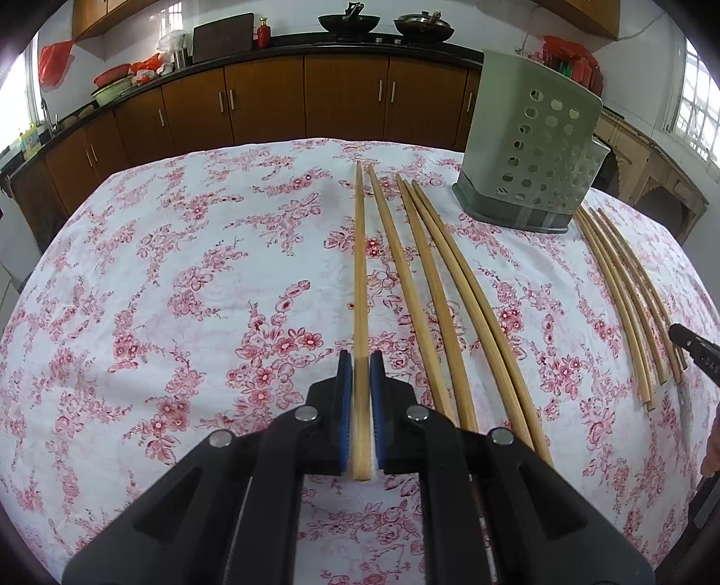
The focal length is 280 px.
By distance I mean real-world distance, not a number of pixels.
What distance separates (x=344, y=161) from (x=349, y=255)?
144 mm

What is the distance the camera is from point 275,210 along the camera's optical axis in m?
0.21

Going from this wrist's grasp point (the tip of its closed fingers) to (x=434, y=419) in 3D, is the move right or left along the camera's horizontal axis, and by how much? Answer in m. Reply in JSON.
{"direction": "right", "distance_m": 0.023}

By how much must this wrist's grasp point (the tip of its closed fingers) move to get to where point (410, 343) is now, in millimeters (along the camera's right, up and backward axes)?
(27, 9, -11)

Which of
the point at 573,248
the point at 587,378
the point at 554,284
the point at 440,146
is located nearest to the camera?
the point at 587,378

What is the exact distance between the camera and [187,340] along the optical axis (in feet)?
0.43

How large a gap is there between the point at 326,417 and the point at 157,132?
5.629 feet

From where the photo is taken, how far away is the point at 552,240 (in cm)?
21.3

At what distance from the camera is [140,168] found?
283 mm

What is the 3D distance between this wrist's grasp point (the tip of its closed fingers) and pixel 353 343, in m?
0.01

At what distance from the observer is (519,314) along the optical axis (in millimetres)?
157

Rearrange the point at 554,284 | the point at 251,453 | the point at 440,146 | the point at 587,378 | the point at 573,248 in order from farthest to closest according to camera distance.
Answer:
the point at 440,146 → the point at 573,248 → the point at 554,284 → the point at 587,378 → the point at 251,453

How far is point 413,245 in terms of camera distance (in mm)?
190

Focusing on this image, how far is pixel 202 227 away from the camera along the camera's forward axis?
19.3 centimetres

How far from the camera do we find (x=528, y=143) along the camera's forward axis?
0.15 metres

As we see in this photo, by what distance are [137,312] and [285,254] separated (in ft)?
0.36

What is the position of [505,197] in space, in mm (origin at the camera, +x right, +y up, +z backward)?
(122, 80, -197)

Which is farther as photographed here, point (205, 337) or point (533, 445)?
point (205, 337)

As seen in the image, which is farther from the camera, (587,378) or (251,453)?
(587,378)

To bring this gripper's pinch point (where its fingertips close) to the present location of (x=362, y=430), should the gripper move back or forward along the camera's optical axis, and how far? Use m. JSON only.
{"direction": "back", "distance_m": 0.023}

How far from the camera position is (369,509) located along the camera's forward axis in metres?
0.09

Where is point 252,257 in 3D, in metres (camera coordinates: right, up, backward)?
(-0.071, 0.024, -0.173)

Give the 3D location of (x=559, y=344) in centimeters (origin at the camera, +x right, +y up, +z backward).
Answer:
(13.0, -3.2, -14.3)

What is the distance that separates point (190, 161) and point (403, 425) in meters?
0.37

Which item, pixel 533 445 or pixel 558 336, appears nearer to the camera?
pixel 533 445

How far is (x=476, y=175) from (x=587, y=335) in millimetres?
156

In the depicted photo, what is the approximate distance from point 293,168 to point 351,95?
1.12 m
